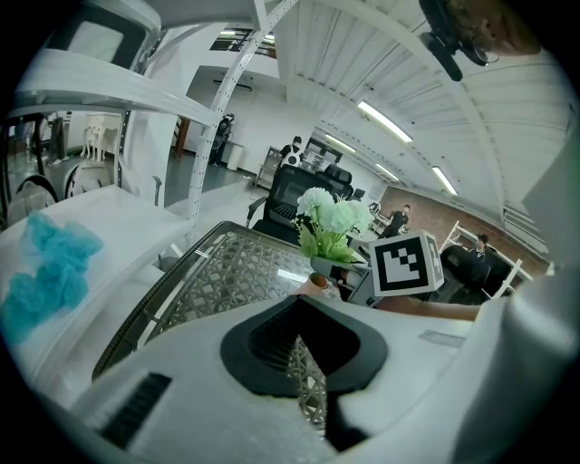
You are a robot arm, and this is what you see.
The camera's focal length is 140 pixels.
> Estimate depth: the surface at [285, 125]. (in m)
Approximately 3.28 m.
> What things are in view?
Pale flowers, glass-topped table, office chairs, white shelves, blue gauzy material, black-and-white marker, people, ceiling lights
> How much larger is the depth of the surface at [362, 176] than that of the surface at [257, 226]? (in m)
Approximately 3.39 m.
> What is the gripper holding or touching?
It seems to be at the pot or base of a bunch of pale flowers, but it's hard to tell whether it's gripping it.
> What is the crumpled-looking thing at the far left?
Blue, gauzy, bunched-up material
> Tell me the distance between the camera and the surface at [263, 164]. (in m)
Approximately 3.60 m.
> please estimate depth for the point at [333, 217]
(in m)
Approximately 0.20 m.
